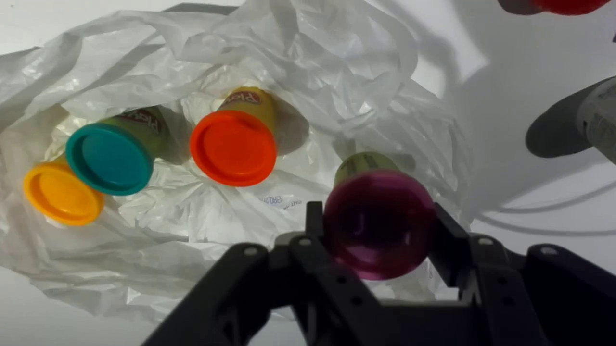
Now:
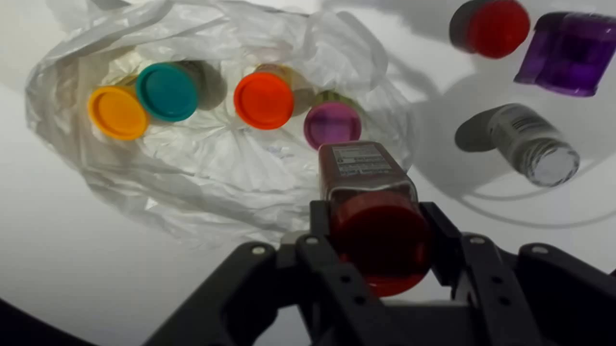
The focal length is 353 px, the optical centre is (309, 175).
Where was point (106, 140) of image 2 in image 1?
[64, 226]
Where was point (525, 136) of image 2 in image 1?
out of view
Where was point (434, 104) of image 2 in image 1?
[487, 101]
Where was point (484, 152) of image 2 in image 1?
[575, 154]
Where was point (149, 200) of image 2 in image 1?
[129, 291]
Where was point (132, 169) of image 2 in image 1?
[109, 251]
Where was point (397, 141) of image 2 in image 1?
[439, 166]
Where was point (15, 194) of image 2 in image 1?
[15, 282]
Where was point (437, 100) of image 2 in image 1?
[491, 94]
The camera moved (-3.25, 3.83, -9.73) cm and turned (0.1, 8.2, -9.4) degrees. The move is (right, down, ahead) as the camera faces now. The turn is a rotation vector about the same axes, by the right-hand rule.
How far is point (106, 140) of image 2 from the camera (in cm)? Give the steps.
Same point in image 1: (64, 226)
Lens distortion: small
With the camera's turn undone = (64, 226) rotated by (-0.1, -8.2, 9.4) degrees = (-26, 183)
Disparity in x = -26 - 106 = -132 px
Pixels from centre = -26 - 309 = -335 px
Depth = (focal length * move right - pixels from centre * move ahead) / disparity = (353 * (-3.25) - (-335) * (-9.73)) / (-132) = (-1147.25 - 3259.55) / (-132) = -4406.8 / (-132) = 33.4 cm
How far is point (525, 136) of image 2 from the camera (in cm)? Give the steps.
Same point in image 1: out of view, so can't triangulate
Depth by eye ≈ 29.8 cm
